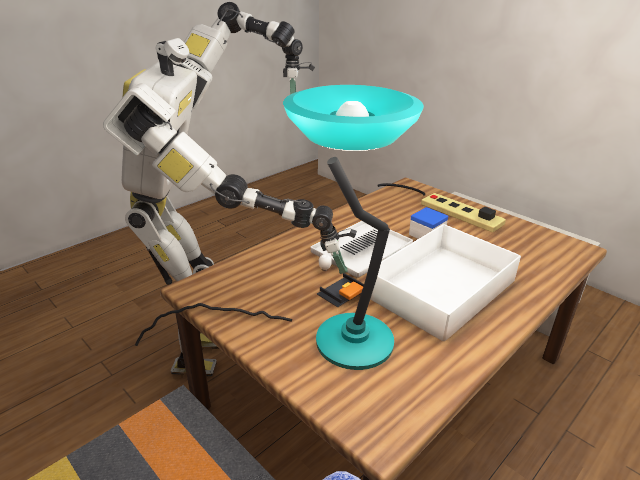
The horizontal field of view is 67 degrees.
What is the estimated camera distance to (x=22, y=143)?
3.19m

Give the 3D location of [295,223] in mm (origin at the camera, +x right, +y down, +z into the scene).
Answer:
(-92, -62, 1824)

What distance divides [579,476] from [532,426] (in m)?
0.28

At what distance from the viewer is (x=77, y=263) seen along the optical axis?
3.46 m

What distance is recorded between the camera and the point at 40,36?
9.957ft

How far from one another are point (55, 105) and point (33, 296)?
1269 mm

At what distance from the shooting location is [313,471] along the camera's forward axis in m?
2.10

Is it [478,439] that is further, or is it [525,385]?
[525,385]

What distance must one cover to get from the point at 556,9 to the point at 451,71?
2.536ft

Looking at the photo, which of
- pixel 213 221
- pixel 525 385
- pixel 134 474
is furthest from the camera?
pixel 213 221

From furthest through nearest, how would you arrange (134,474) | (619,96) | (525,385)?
1. (619,96)
2. (525,385)
3. (134,474)

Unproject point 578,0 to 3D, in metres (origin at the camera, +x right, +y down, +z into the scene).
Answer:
(1.461, -1.354, 2.744)

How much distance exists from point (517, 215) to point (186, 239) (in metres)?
2.12

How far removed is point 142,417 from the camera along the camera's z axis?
5.710 ft

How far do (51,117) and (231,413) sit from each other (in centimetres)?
233.2

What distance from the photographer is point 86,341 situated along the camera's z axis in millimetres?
2775

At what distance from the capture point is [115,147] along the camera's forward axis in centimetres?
363.7

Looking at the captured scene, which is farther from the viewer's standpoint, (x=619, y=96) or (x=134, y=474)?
(x=619, y=96)

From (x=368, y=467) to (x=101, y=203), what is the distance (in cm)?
313.2

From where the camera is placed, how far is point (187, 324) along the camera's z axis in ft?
6.77

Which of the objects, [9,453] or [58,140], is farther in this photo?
[58,140]

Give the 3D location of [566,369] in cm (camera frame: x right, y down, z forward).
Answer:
(133.2, 70.0, 262.4)

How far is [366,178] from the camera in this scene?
4.42 metres
